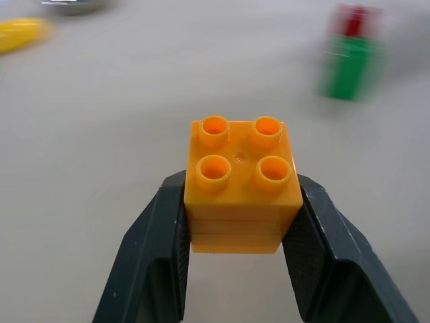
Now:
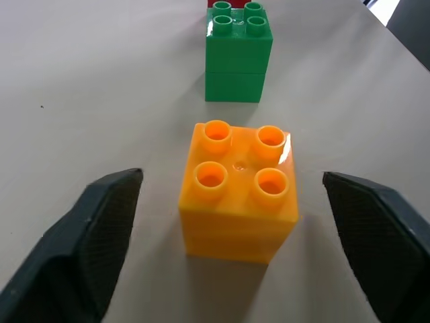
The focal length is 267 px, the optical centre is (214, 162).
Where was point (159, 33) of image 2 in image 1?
[286, 52]
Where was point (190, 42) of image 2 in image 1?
[308, 59]
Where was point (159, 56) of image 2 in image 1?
[285, 66]
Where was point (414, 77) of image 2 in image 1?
out of view
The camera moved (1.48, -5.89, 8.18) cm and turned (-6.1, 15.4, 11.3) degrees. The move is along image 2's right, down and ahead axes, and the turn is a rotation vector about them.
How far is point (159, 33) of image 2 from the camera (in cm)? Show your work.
Same point in image 1: (286, 52)
Lens distortion: small
Corrected for the turn = (286, 52) rotated by (6.1, -15.4, -11.3) degrees = (189, 15)
Parallax in x = 189 - 159 = 30 px
Pixels from centre = 189 - 214 = -25 px
Depth = (focal length * move right - pixels from centre * move ahead) / parallax = (267 * 1.48 - (-25) * 8.18) / 30 = (395.16 - (-204.5)) / 30 = 599.66 / 30 = 20.0 cm
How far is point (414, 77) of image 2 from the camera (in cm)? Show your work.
Same point in image 1: out of view, so can't triangulate
Depth ~ 16.5 cm
